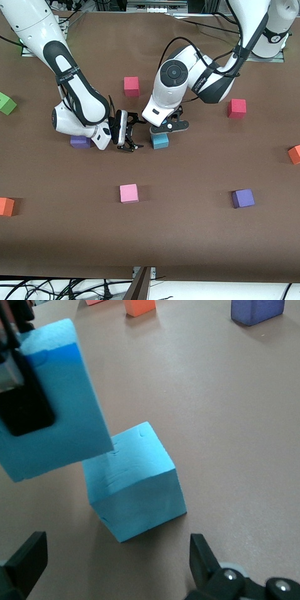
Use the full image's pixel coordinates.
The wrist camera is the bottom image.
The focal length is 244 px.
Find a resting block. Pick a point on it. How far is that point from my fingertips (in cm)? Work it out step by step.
Where the fingertips would meet: pixel (121, 538), depth ≈ 16.4 cm
Resting block: pixel (135, 480), depth ≈ 16.7 cm
Ahead = object depth − fingertip depth = 16.7 − 16.4 = 0.3 cm
Right of the fingertips ≈ 1.0 cm
Down from the fingertips ≈ -3.9 cm
Total distance = √(ahead² + right² + down²) = √(0.3² + 1.0² + (-3.9)²) = 4.0 cm
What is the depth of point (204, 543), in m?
0.132
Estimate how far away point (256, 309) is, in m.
0.379
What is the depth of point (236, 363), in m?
0.339
